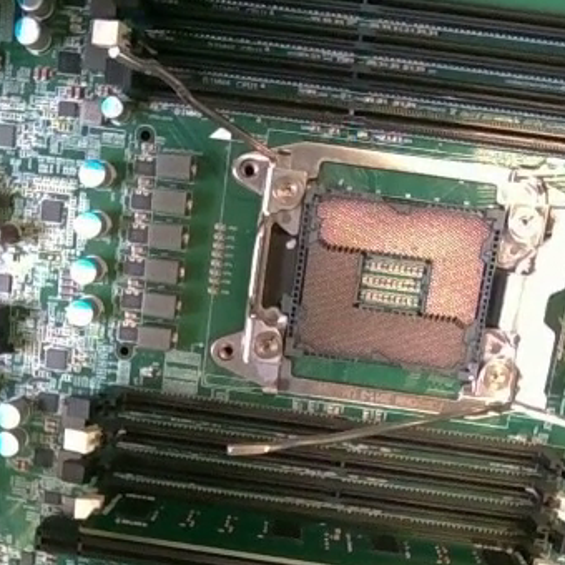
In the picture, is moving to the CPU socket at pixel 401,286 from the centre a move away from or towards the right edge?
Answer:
towards
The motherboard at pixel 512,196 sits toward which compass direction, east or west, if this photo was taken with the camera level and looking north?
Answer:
east
